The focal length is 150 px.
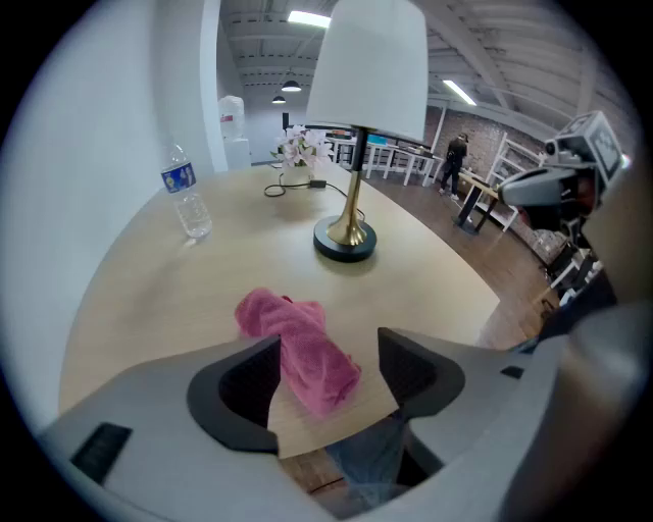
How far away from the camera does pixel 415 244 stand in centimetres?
33.5

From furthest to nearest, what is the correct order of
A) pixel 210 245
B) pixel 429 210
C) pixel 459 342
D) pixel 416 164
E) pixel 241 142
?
1. pixel 416 164
2. pixel 429 210
3. pixel 241 142
4. pixel 210 245
5. pixel 459 342

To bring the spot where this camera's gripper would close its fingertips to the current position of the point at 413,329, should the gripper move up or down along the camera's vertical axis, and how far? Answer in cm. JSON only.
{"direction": "down", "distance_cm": 5.1}

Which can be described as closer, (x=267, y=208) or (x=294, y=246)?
(x=294, y=246)

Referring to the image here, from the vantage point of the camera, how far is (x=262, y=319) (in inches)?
4.94

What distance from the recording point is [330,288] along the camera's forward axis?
234 mm

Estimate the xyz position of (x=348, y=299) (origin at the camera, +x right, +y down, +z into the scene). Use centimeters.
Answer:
(3.0, 6.2, 22.2)

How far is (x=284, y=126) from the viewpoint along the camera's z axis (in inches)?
121.50

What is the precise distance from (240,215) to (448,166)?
4.312m

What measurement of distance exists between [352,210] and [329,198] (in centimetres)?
23.2

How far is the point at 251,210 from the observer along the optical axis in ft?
1.256

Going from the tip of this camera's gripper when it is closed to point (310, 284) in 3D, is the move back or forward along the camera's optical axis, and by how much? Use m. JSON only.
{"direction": "forward", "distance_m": 0.125}

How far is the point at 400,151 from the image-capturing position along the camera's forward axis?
2653 mm

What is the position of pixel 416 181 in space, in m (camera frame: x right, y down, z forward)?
(2.304, -1.964, 3.436)

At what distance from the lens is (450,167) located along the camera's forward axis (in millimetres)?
2669

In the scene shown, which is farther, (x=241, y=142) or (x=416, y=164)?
(x=416, y=164)

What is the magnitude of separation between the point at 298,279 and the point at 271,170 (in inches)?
25.88

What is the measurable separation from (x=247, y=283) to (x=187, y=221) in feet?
0.696

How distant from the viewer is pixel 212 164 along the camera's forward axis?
0.828 meters

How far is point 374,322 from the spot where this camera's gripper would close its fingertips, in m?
0.111

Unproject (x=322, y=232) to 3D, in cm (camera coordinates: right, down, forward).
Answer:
(-1.0, -4.7, 29.5)

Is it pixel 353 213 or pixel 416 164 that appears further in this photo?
pixel 416 164

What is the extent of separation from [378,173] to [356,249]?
4025 mm

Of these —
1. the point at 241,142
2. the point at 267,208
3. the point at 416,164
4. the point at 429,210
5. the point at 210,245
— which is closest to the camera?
the point at 210,245

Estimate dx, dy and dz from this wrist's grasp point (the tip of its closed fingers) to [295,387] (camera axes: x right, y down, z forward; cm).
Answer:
(-4.1, 7.8, 1.5)

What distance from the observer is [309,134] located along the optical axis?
1.265ft

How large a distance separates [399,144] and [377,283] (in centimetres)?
493.6
